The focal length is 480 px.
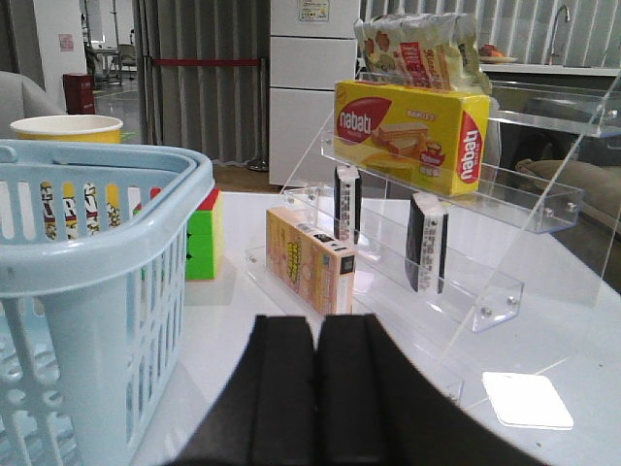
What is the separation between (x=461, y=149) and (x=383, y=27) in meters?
0.174

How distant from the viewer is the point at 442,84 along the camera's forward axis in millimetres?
486

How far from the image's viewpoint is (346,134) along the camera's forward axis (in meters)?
0.569

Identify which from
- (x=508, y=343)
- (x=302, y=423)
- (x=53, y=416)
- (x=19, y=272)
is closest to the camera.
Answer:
(x=302, y=423)

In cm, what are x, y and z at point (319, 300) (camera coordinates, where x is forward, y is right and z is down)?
(49.5, 1.3, 8.2)

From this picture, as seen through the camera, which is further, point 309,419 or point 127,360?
point 127,360

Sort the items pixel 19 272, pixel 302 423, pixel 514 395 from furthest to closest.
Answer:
pixel 514 395
pixel 19 272
pixel 302 423

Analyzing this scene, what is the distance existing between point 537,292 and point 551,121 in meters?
0.261

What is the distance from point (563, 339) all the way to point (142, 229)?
17.49 inches

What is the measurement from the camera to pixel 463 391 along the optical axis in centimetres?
41.5

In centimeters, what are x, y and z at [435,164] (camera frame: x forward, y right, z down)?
(45.4, 12.1, -5.4)

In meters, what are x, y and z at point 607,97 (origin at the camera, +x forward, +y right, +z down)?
(0.355, 0.221, -0.091)

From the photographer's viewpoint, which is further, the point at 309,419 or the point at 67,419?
the point at 67,419

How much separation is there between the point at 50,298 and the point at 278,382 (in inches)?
7.19

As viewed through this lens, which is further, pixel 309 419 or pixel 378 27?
pixel 378 27

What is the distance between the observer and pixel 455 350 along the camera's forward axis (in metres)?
0.471

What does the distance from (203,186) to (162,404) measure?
182 millimetres

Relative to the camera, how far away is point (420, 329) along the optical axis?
49.9 centimetres

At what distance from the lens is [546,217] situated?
370 millimetres

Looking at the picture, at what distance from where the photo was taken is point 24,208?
1.391 ft

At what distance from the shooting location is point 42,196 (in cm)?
41.9

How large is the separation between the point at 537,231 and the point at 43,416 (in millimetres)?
353

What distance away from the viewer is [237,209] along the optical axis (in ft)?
2.708
